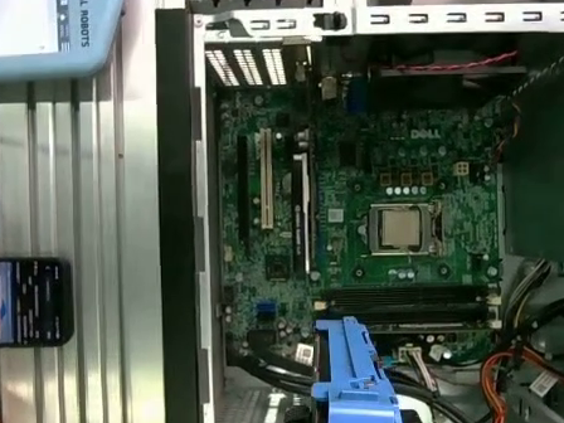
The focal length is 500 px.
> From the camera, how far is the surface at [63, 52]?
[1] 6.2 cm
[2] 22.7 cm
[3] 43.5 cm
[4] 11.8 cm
3
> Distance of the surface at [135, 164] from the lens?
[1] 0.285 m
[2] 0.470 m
2
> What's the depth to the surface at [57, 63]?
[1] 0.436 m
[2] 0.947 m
1
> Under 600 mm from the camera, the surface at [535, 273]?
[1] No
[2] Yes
2
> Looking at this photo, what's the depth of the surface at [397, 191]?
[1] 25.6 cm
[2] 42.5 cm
2
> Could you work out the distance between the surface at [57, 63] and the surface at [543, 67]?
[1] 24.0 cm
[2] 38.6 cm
2
